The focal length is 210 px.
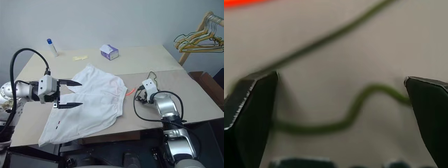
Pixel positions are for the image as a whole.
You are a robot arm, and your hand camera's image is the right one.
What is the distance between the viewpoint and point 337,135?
0.106 meters

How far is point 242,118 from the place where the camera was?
2.38 inches

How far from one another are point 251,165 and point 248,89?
24 millimetres

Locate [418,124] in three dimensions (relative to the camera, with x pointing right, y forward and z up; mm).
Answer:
(36, 93, -17)

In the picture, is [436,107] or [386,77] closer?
[436,107]

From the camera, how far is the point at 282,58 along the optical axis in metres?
0.106

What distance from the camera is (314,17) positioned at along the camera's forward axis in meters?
0.115

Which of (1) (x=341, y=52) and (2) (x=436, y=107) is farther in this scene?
(1) (x=341, y=52)

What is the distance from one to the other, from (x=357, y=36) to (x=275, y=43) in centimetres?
4.6

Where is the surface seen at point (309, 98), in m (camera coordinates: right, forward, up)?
(-0.014, 0.103, -0.007)

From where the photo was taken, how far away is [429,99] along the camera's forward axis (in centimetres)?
8.3

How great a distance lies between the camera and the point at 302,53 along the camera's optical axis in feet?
0.356

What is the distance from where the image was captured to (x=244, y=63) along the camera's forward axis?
0.331ft

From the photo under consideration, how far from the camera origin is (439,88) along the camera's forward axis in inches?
2.98

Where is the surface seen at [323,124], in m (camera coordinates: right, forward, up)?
(-0.006, 0.104, -0.020)

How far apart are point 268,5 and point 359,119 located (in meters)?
0.079

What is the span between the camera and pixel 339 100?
105 millimetres

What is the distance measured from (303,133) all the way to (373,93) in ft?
0.136

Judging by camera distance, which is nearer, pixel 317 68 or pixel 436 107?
pixel 436 107
